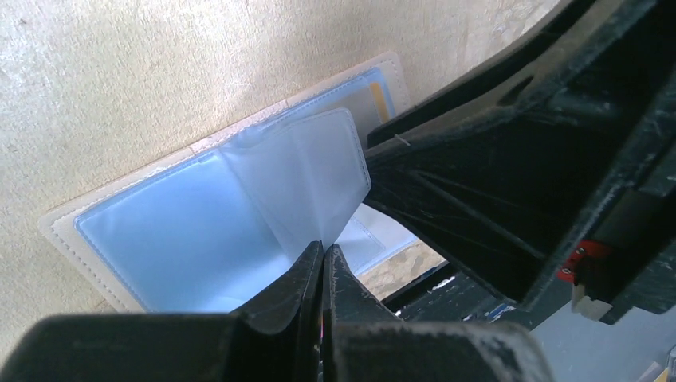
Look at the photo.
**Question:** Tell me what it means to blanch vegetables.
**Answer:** Boil them briefly, then cool them in ice water

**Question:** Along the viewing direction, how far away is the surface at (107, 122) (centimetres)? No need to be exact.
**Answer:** 12

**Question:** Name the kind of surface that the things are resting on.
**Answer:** A speckled beige surface

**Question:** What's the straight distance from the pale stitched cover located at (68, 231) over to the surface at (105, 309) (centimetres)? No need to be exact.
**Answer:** 4

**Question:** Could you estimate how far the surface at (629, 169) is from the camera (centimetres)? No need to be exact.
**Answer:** 7

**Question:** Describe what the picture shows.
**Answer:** A black gripper holds a translucent flap of a flat, pale blue item with stitched edges that lies on a speckled beige surface.

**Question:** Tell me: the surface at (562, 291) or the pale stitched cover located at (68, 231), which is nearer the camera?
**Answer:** pale stitched cover located at (68, 231)

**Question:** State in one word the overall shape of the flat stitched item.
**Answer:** Rectangular

